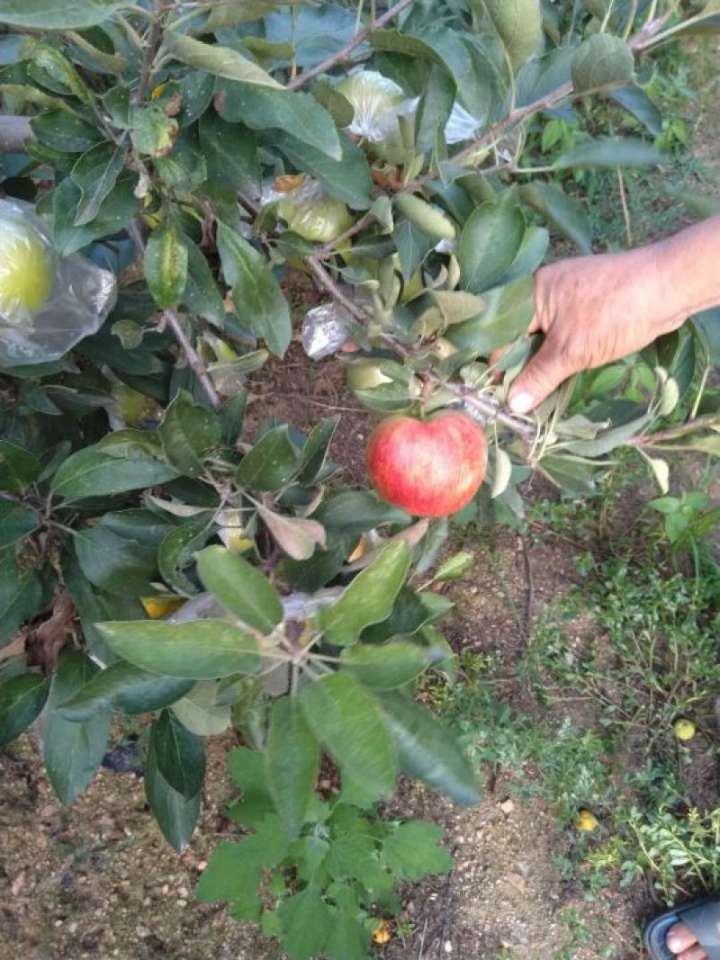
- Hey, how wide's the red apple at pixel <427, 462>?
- Around 7.9 centimeters.
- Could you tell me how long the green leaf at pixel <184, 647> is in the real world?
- Around 8.2 centimeters.
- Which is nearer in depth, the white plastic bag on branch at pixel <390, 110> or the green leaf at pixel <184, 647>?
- The green leaf.
